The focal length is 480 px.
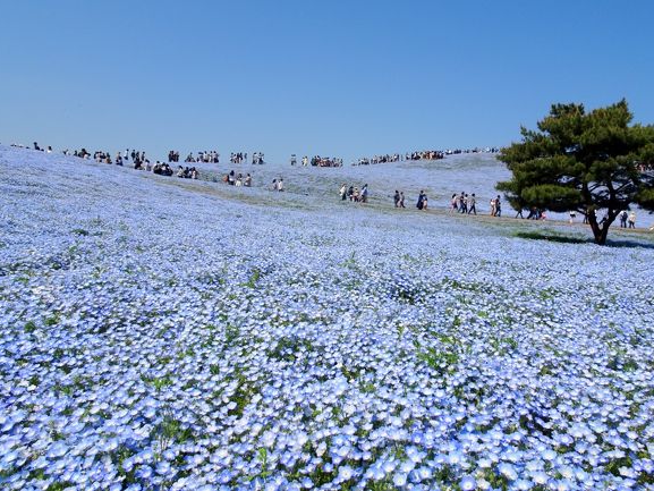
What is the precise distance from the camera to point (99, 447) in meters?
3.57

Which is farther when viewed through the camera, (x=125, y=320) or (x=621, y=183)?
(x=621, y=183)

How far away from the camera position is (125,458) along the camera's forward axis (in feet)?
11.8

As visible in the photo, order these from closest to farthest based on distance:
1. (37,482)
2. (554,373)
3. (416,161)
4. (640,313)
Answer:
(37,482)
(554,373)
(640,313)
(416,161)

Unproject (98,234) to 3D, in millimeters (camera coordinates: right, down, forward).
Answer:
(-5977, -296, 12823)

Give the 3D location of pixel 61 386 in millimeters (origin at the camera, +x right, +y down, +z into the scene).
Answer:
(-2509, 1331, 4657)

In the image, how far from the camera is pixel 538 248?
1666 centimetres

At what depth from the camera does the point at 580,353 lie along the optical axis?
5.83 meters

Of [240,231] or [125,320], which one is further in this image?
[240,231]

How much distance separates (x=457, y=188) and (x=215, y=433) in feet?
163

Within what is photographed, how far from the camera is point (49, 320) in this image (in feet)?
20.6

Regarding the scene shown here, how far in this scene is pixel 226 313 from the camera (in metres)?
6.85

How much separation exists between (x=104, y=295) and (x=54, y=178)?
21.3 metres

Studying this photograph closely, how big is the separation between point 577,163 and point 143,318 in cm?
1981

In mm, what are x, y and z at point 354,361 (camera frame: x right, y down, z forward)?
(309, 1305, 5446)

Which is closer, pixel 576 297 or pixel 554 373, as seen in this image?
pixel 554 373

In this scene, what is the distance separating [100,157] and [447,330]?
48049 millimetres

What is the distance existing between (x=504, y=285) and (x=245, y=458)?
23.8ft

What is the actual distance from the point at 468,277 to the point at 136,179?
92.4 ft

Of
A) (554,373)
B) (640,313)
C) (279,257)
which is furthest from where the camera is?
(279,257)

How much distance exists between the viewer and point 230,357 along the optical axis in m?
5.37

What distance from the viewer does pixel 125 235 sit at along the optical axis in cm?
1278

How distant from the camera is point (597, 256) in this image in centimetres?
1535
